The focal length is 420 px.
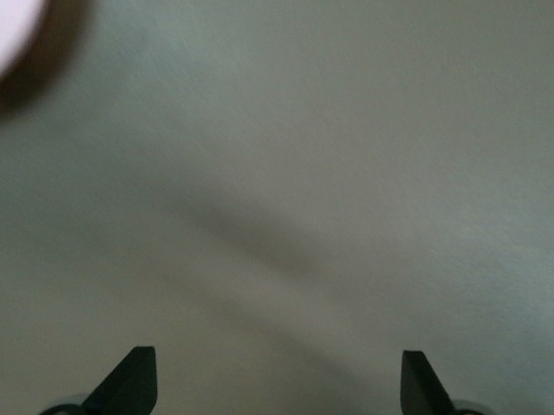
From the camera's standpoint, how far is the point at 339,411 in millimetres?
259

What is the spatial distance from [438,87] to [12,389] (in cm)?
32.7

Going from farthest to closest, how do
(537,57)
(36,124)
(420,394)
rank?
(36,124), (537,57), (420,394)

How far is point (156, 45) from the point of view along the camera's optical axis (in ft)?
0.815

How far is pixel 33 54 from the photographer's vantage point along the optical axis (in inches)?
10.07

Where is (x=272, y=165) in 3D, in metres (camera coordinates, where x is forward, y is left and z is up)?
(0.249, 0.002, 0.025)

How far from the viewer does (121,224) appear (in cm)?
26.1

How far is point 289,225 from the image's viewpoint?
25.1 centimetres

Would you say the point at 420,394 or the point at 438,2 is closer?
the point at 420,394

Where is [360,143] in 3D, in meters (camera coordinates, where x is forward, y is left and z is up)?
(0.243, -0.049, 0.037)

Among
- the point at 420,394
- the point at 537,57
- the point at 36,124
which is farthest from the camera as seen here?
the point at 36,124

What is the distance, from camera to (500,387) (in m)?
0.248

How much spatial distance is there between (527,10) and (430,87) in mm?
68

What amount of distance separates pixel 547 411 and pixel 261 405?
180mm

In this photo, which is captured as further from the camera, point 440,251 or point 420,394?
point 440,251

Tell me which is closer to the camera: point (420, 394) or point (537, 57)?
point (420, 394)

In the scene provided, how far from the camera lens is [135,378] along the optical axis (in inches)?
5.29

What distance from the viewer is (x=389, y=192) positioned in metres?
0.244

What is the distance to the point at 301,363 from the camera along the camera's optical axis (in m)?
0.259

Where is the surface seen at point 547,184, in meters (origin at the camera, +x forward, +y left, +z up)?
(0.234, -0.159, 0.014)

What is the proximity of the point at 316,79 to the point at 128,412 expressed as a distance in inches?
7.49

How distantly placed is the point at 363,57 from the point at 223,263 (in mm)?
147

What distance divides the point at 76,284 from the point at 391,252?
19.6 cm
